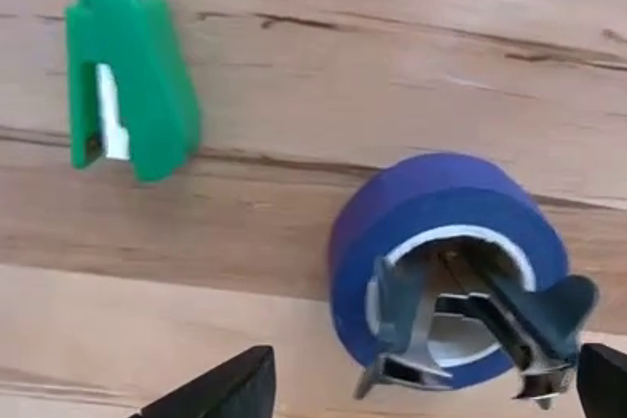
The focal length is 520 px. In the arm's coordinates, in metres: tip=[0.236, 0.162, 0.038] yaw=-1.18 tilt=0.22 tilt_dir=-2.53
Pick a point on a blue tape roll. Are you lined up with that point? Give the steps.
Blue tape roll: pixel (445, 190)
Where the gripper would land: (431, 321)
Offset right in the picture ≈ 0.003 m
Offset up in the picture ≈ 0.027 m
Picture right, in the arm's axes = (cos(yaw), sin(yaw)) = (cos(-1.18), sin(-1.18)) = (0.381, -0.925)
Picture up, in the arm's axes = (-sin(yaw), cos(yaw)) = (0.925, 0.381)
Move = offset right × picture right + offset up × picture up = 0.003 × (0.381, -0.925) + 0.027 × (0.925, 0.381) = (0.026, 0.008) m
Goal = tip + move = (0.236, 0.162) + (0.026, 0.008) = (0.262, 0.170) m
Length of the move = √(0.026² + 0.008²) = 0.027 m
Lined up (within 0.02 m)? 0.027 ≥ 0.02, so no
